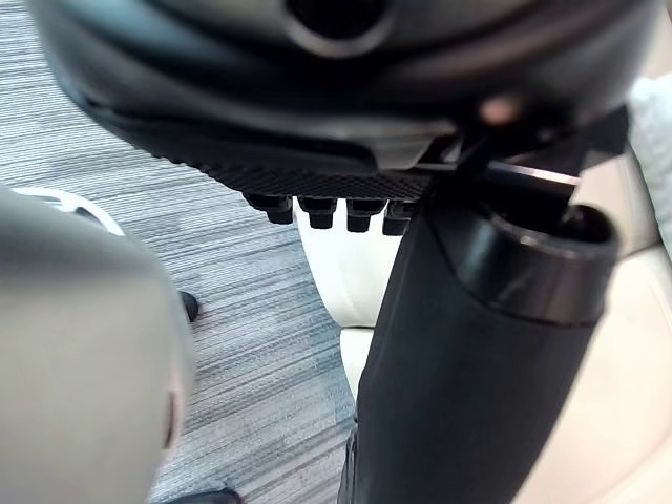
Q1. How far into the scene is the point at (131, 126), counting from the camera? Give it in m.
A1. Its depth is about 0.052 metres.

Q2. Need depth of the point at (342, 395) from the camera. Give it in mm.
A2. 670 millimetres.

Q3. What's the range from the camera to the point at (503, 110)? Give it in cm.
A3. Close to 4.7 centimetres.

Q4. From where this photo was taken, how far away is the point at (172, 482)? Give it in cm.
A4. Roughly 54.3 centimetres from the viewpoint.

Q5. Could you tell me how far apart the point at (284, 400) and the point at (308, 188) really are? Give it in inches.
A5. Approximately 24.7 inches.

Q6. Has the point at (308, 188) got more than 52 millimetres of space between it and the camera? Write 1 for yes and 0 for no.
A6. 1

